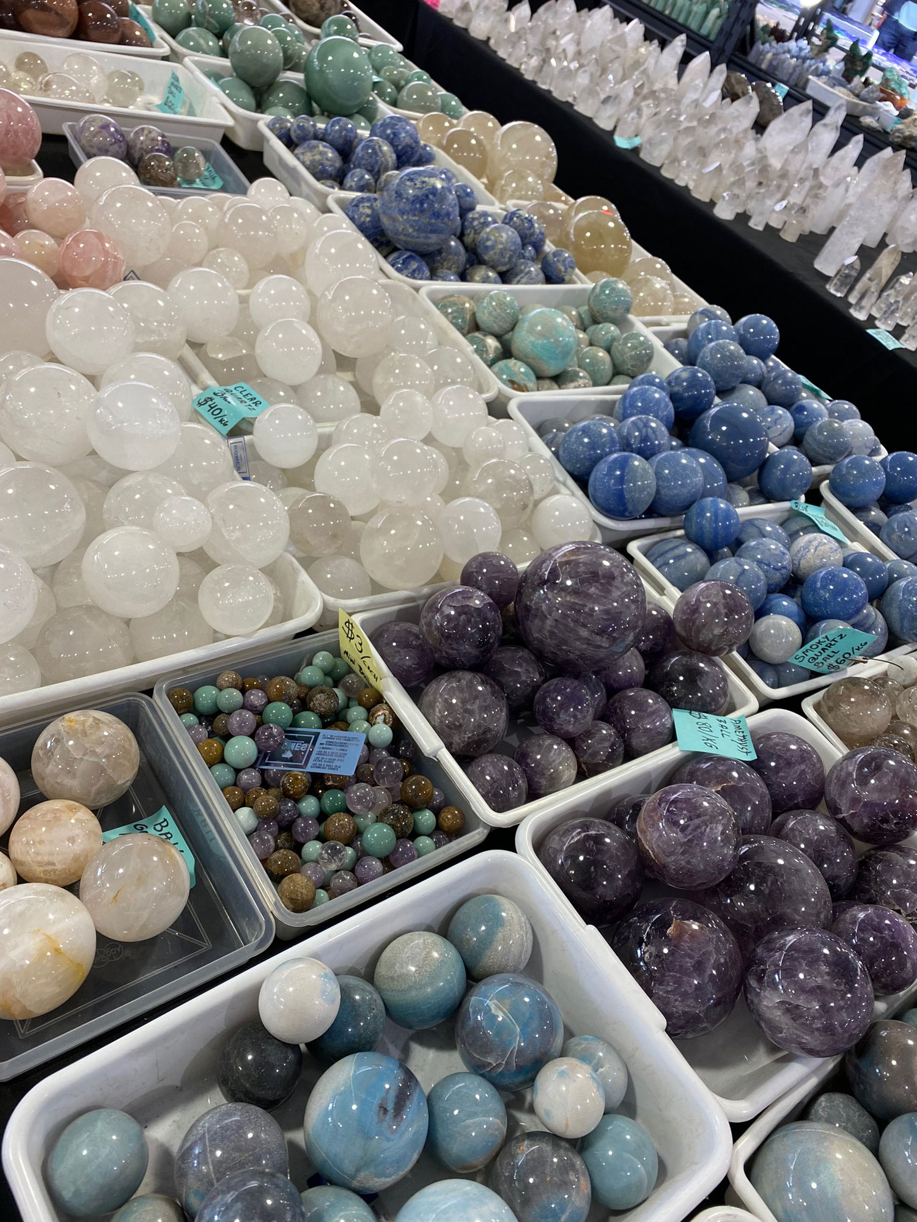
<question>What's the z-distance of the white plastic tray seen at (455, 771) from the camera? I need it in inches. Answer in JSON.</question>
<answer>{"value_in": 30}</answer>
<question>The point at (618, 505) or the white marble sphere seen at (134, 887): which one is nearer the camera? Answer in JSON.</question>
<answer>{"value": "white marble sphere seen at (134, 887)"}</answer>
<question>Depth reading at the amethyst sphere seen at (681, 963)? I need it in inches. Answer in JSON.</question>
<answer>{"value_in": 26}</answer>
